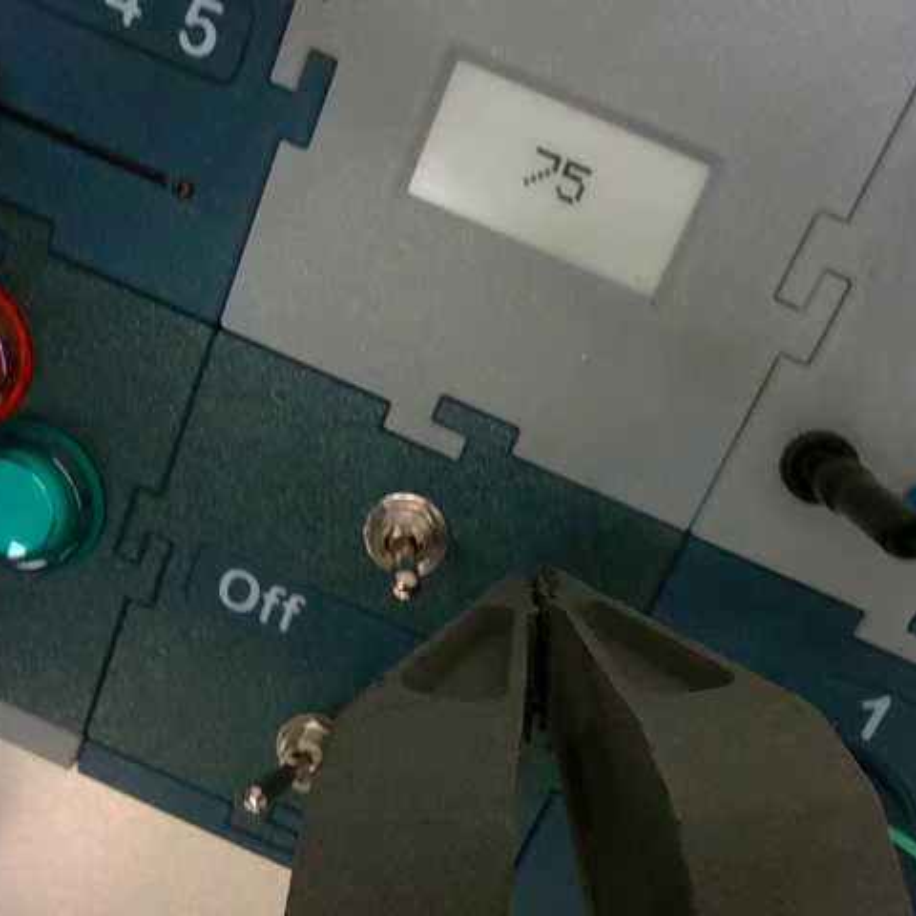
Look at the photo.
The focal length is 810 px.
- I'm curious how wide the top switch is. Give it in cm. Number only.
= 1.8
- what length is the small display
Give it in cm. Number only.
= 4.9
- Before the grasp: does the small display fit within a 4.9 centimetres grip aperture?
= Yes
